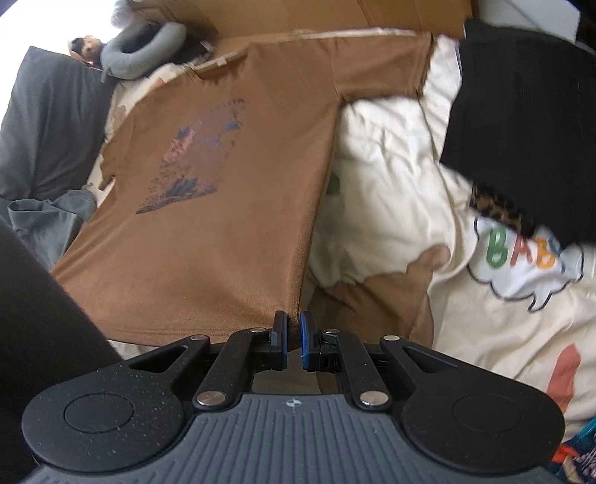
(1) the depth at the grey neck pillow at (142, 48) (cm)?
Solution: About 56.7 cm from the camera.
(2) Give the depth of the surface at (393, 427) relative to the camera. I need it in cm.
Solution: 4.6 cm from the camera.
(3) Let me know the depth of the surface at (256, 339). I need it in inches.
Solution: Looks like 3.6 in.
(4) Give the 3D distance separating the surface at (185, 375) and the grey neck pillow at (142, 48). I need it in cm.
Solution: Best guess: 93.1 cm.
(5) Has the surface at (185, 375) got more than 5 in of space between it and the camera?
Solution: no
